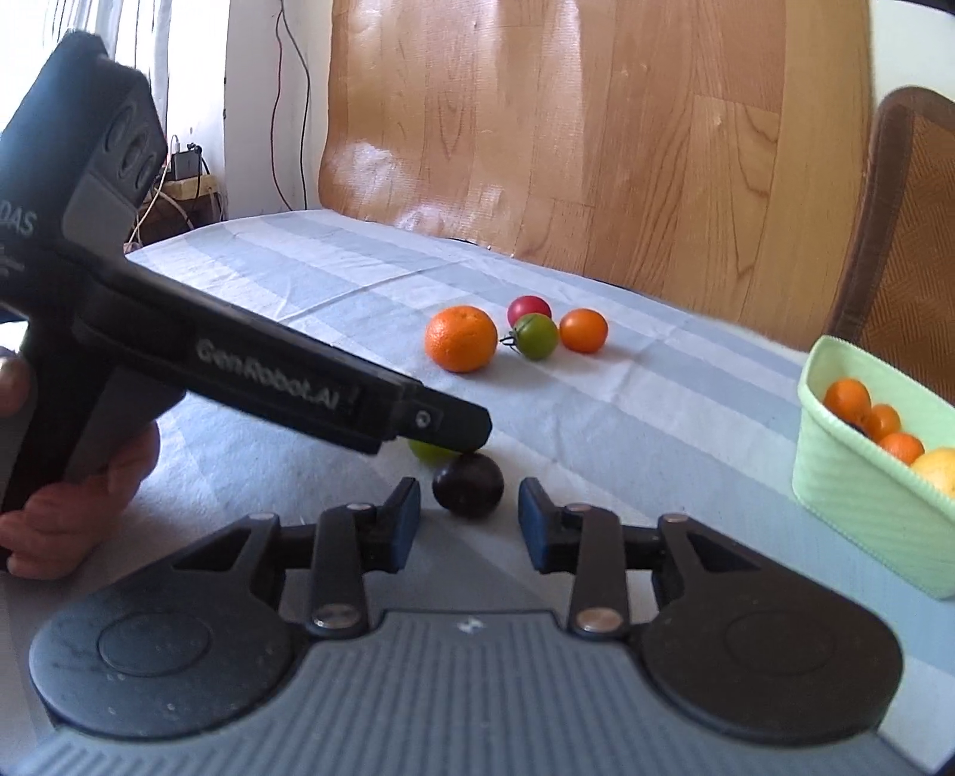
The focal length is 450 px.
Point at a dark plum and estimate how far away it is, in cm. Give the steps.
Position in the image: (469, 485)
Opposite edges: (448, 510), (495, 462)
Span in pixels = √((495 - 448)² + (510 - 462)²) = 67 px
Actual span ≈ 2.3 cm
Distance = focal length × actual span / span in pixels = 450 × 2.3 / 67 = 15.4 cm
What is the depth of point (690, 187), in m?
0.365
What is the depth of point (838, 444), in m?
0.137
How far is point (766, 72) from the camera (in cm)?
25.9
